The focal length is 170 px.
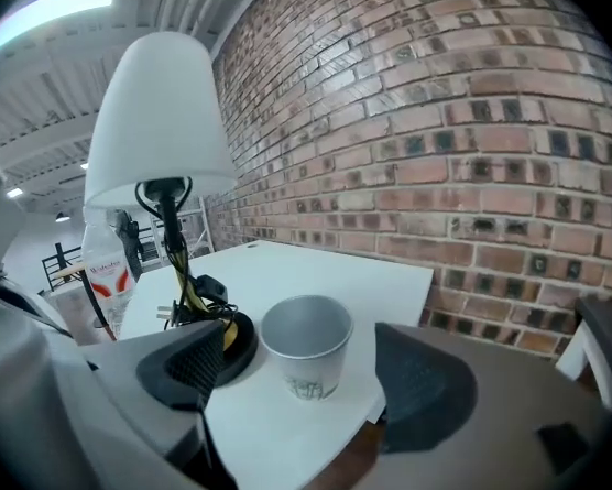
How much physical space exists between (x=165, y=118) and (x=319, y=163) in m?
0.474

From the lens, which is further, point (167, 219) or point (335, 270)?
point (335, 270)

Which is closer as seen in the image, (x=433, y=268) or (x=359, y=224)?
(x=433, y=268)

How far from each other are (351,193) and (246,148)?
26.94 inches

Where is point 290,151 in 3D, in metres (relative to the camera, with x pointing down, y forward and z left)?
(-0.354, 0.575, 0.058)

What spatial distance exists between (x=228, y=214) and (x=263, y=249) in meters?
0.703

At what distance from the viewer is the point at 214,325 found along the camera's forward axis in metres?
0.073

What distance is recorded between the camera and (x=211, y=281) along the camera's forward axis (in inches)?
7.17

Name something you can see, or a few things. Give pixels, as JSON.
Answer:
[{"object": "cup", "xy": [307, 347]}]

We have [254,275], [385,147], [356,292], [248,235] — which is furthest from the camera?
[248,235]

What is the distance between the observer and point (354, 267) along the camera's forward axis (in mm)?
426

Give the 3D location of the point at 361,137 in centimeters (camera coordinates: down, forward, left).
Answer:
(-28.4, 38.3, -14.9)

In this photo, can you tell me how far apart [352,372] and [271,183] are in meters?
0.726

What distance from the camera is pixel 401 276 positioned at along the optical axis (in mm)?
342

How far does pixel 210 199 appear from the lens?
4.907 ft

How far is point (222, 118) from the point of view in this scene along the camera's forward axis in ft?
3.029

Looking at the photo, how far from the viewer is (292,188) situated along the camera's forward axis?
24.54 inches

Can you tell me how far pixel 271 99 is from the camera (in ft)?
1.849
